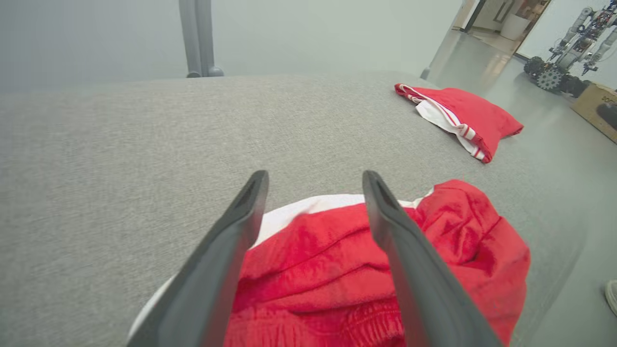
What's farther from the viewpoint: the surface at [194, 269] or the surface at [310, 175]? surface at [310, 175]
What is the true 3D distance from the surface at [268, 130] to the surface at [409, 250]? Report lengths in centimeters. Round it. Number only. 23
How far away from the viewer does the surface at [97, 73] sit? Report lengths in centimeters. Round it. Number only. 50
depth of the surface at [409, 250]
Report lengths in centimeters. Round it. Number only. 7
